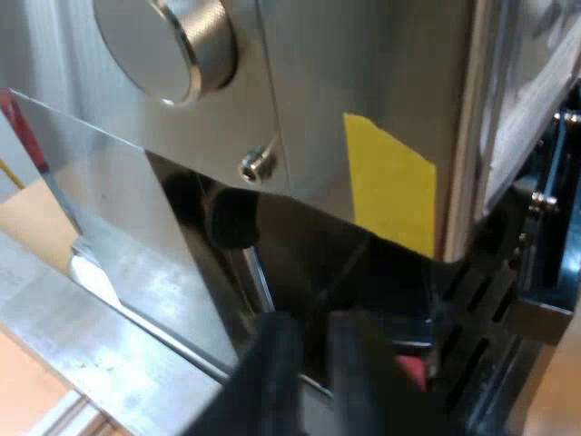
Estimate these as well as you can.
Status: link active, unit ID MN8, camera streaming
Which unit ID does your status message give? MN8
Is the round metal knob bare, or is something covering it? Bare, nothing covering it
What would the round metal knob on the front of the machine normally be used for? Turning to adjust a setting
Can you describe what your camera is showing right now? A tilted close-up of a shiny metal appliance with a round knob, a yellow patch on its front and a dark recess below, with blurry dark shapes at the bottom edge.
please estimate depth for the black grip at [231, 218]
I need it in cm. 23.8 cm
